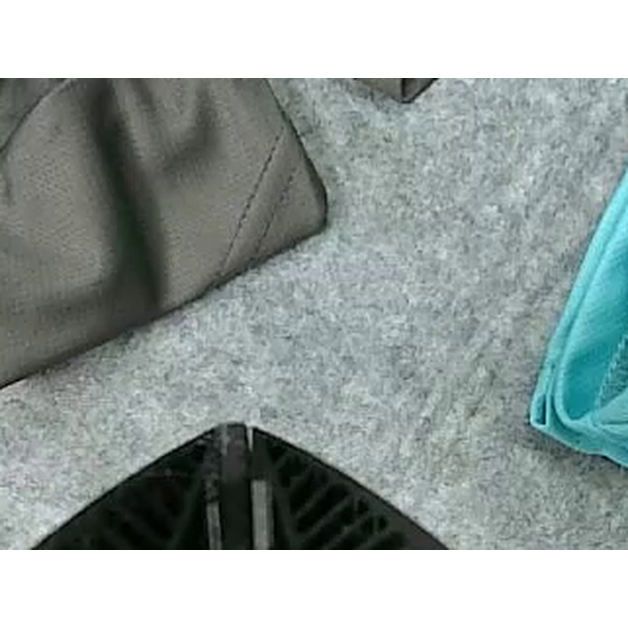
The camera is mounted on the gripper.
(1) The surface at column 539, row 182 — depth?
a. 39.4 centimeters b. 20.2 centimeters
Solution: b
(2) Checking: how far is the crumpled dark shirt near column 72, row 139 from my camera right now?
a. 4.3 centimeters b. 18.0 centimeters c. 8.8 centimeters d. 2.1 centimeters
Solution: b
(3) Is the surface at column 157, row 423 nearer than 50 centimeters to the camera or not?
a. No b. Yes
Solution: b
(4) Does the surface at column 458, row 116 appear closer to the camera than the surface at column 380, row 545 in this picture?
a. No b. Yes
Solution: a
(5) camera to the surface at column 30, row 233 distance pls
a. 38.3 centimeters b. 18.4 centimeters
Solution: b
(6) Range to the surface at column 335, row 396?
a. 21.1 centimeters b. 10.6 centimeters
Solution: a
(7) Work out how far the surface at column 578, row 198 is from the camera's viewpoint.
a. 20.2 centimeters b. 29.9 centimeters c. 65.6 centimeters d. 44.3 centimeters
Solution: a
